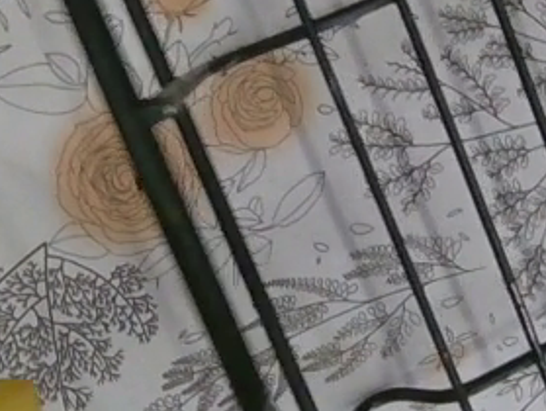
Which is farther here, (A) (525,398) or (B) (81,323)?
(A) (525,398)

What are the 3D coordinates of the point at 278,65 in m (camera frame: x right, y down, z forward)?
(0.002, -0.041, 0.218)

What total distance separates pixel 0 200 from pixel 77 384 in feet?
0.18

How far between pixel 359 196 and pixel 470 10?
0.07 meters

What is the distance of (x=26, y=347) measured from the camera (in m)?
0.22

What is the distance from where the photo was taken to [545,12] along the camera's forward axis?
8.95 inches

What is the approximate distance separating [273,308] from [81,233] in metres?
0.06

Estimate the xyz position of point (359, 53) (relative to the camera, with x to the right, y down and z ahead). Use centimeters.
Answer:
(2.5, -4.5, 22.1)

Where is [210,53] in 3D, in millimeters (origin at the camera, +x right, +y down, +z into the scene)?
(-18, -43, 215)

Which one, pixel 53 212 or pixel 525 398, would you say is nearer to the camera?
pixel 53 212

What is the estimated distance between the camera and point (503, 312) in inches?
9.38

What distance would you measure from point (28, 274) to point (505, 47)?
6.08 inches

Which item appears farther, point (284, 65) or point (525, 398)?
point (525, 398)

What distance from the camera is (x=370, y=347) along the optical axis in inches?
9.18

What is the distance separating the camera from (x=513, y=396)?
0.24 meters

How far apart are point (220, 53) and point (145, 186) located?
0.141 feet

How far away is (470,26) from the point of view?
0.737 feet

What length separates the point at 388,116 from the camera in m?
0.23

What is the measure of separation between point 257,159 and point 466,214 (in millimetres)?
67

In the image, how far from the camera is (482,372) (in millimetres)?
240

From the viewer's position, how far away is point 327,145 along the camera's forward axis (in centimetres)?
22.3
